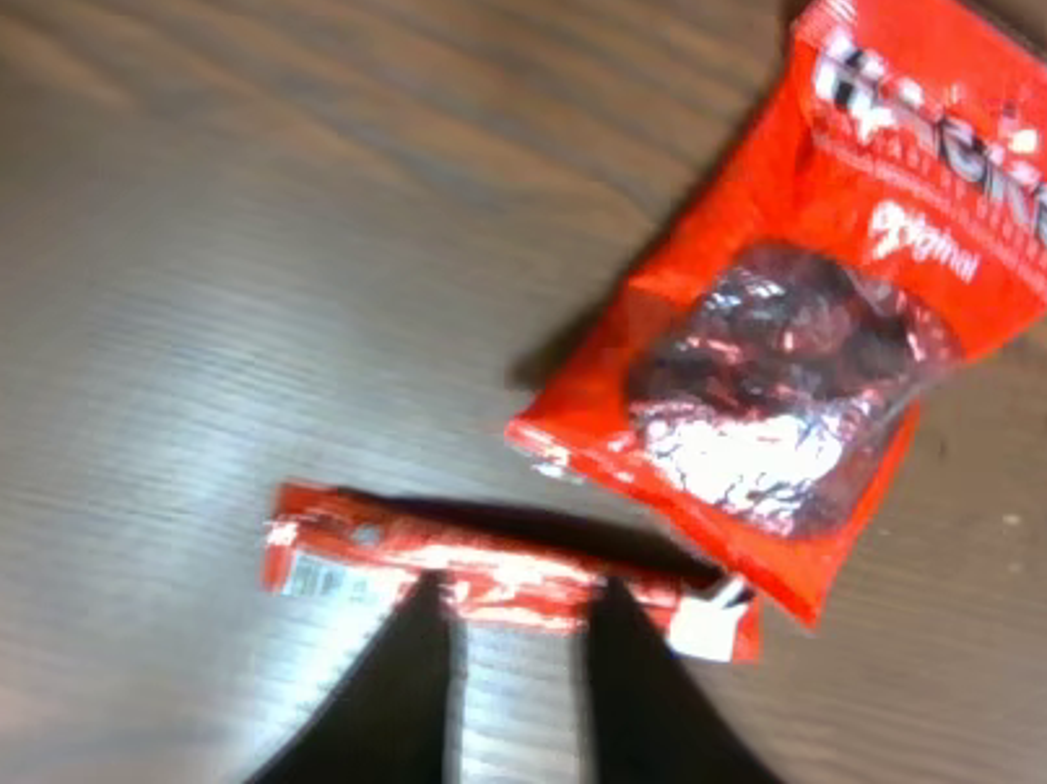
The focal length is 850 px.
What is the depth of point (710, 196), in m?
0.229
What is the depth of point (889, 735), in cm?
29.2
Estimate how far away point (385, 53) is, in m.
0.221
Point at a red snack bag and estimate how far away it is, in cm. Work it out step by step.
Position in the image: (933, 188)
Edge pixels: (678, 530), (1022, 48)
Size in the image = sqrt((1022 - 678)^2 + (530 - 48)^2) = 592 px
Physical size: about 15.5 cm
Distance from the camera = focal length * physical size / size in the image = 850 * 15.5 / 592 = 22.3 cm
